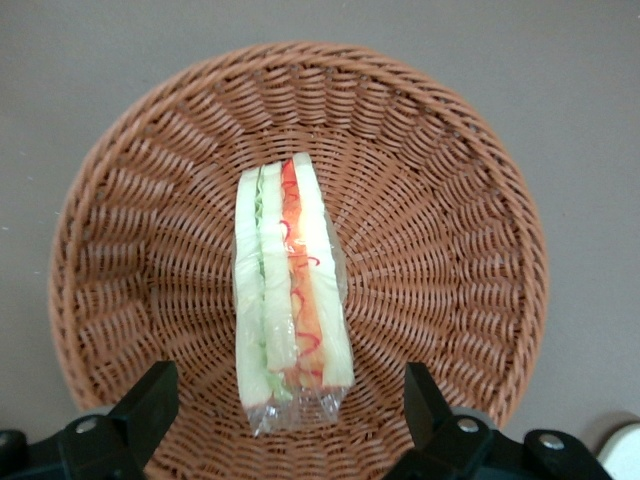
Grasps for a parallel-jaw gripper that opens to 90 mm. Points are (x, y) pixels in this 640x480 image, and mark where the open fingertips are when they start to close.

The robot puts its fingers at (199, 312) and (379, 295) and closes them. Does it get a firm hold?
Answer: Yes

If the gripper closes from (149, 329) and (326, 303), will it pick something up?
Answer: No

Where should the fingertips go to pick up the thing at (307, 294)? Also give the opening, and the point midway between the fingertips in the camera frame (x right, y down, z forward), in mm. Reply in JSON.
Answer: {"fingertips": [[200, 311], [375, 284]], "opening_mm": 88, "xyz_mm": [-17, 26, 193]}

